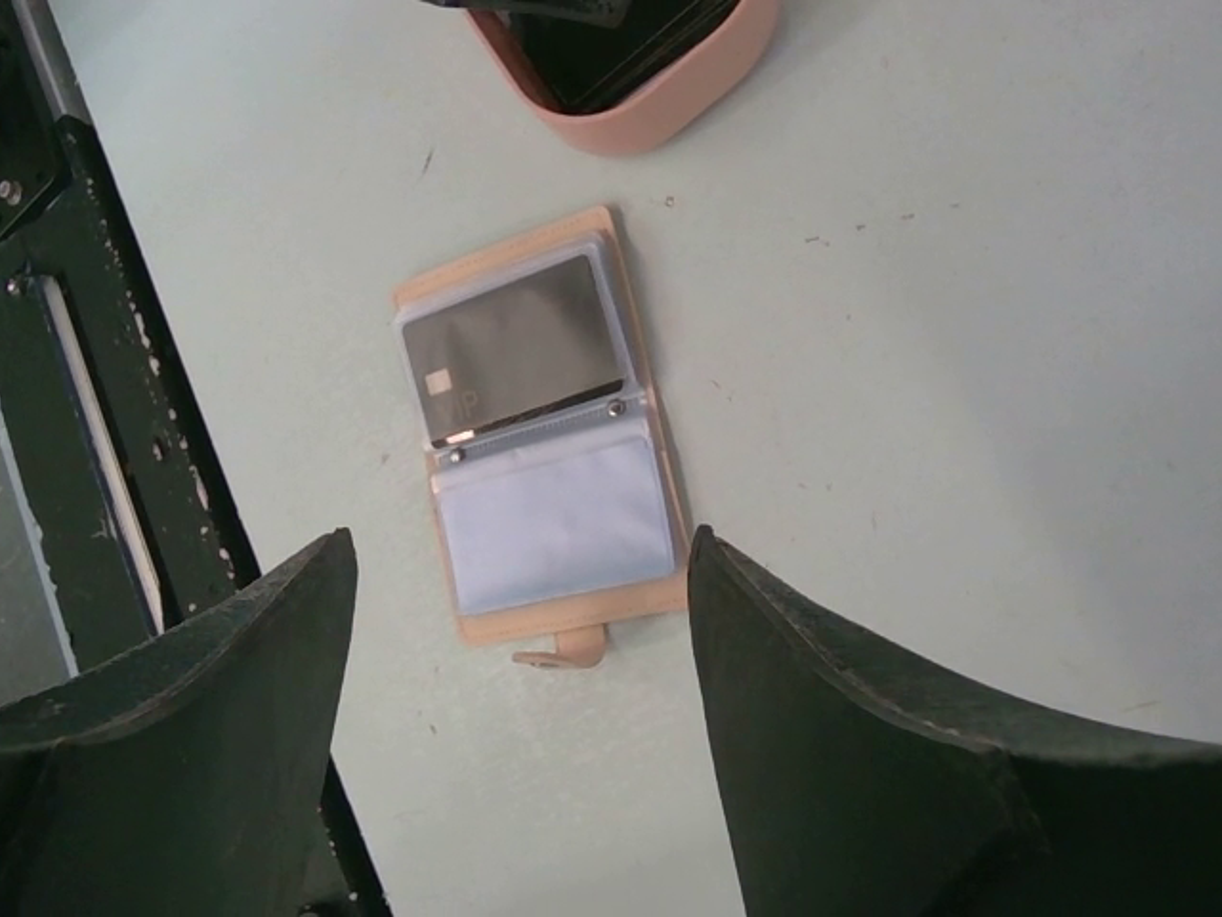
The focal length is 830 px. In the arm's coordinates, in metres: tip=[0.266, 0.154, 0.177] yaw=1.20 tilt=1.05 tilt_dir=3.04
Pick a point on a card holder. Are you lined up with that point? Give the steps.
Card holder: pixel (564, 535)
Spot straight below the gripper: (715, 547)
Error right in the image ~ -0.055 m
Error up in the image ~ 0.004 m
Image right, in the arm's axes = (cos(yaw), sin(yaw)) = (cos(1.20), sin(1.20)) = (0.362, 0.932)
Image up, in the arm's axes = (-sin(yaw), cos(yaw)) = (-0.932, 0.362)
Move = error right * image right + error up * image up = -0.055 * (0.362, 0.932) + 0.004 * (-0.932, 0.362) = (-0.024, -0.050) m
Goal = tip + move = (0.266, 0.154) + (-0.024, -0.050) = (0.242, 0.104) m
Length of the move = sqrt((-0.024)**2 + (-0.050)**2) = 0.055 m
Lined up (within 0.02 m)? 0.055 >= 0.02, so no
